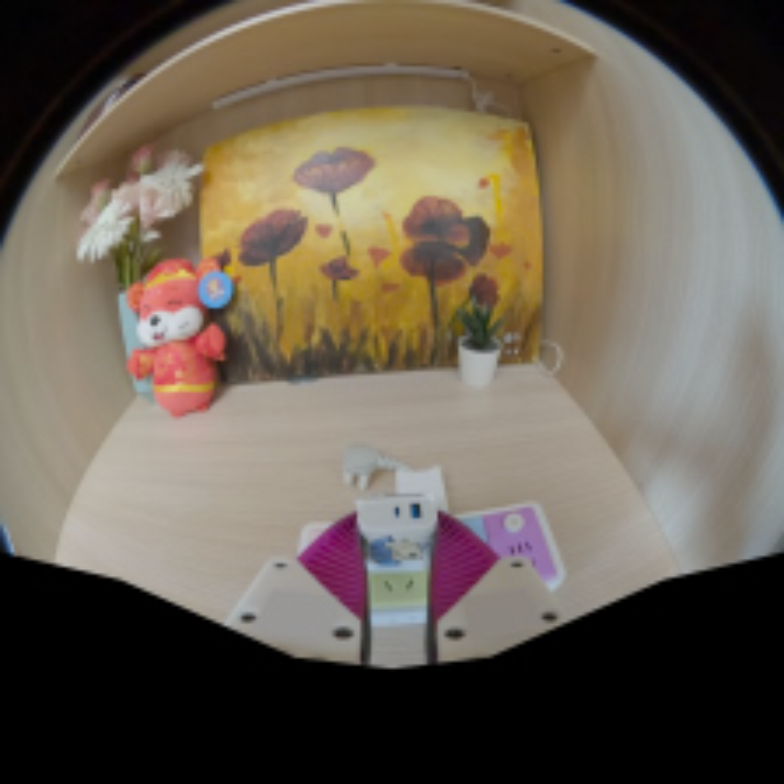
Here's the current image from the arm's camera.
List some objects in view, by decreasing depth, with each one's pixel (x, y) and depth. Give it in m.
- white potted plant: [477, 348], 0.408 m
- poppy flower painting: [355, 239], 0.372 m
- red plush toy: [180, 355], 0.349 m
- white power plug: [362, 463], 0.264 m
- purple power strip: [523, 530], 0.194 m

